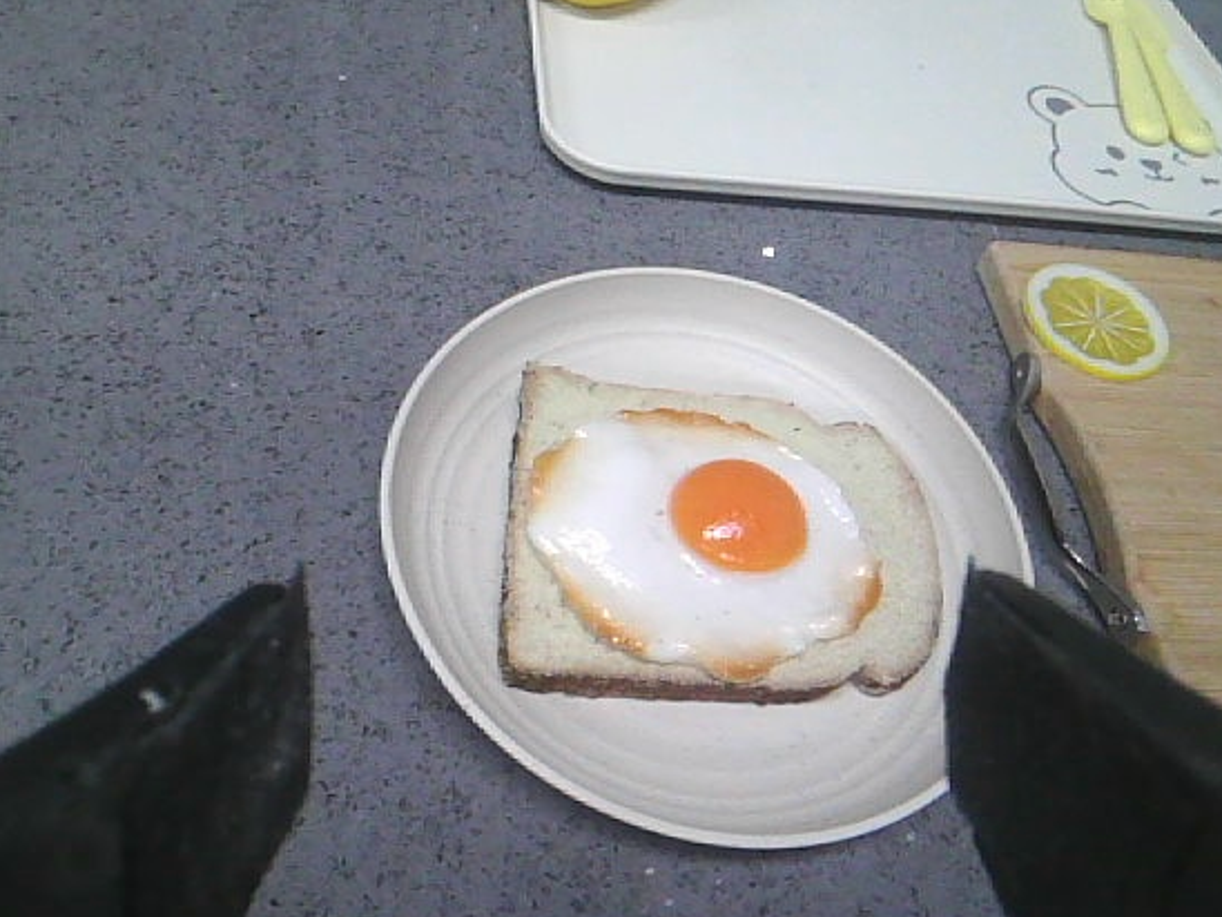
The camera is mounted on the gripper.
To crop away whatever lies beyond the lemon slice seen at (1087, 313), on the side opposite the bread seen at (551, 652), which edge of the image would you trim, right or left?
right
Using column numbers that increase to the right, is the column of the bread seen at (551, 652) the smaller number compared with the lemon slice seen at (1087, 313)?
yes
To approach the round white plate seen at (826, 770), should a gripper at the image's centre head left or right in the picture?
right
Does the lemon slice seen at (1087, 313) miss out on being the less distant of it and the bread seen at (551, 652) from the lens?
yes
